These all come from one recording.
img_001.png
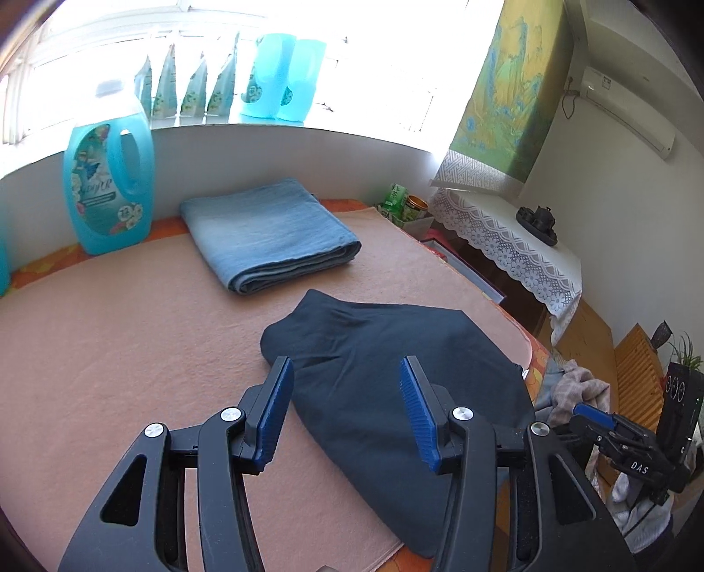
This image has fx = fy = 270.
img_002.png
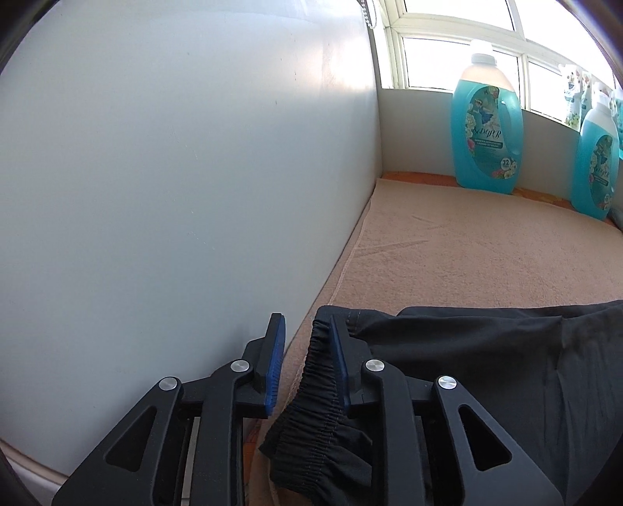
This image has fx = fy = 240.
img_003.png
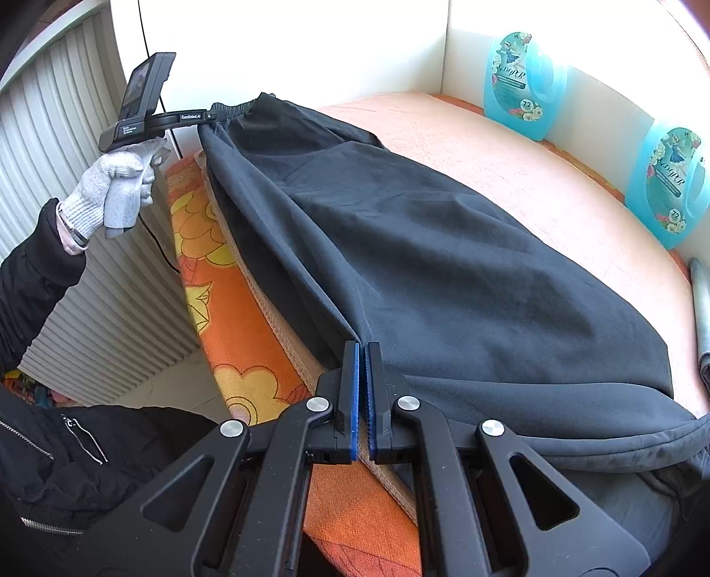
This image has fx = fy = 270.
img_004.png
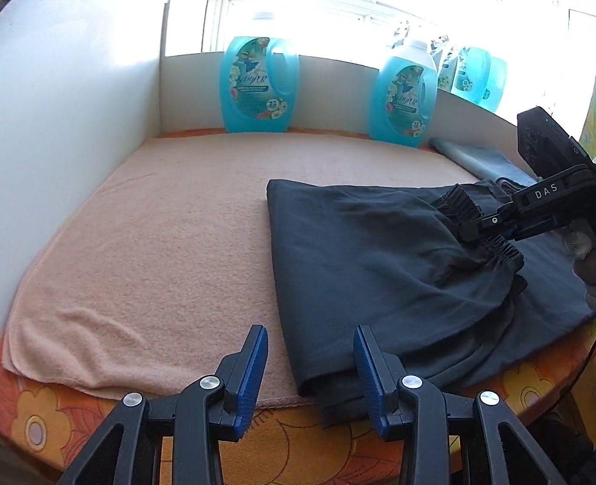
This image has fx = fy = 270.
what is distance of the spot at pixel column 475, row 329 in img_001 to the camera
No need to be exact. Approx. 13 inches.
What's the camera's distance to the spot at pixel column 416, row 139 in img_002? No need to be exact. Approx. 17 inches.
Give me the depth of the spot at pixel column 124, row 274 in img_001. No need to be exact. Approx. 11 inches.
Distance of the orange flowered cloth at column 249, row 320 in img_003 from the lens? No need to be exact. Approx. 7 inches.
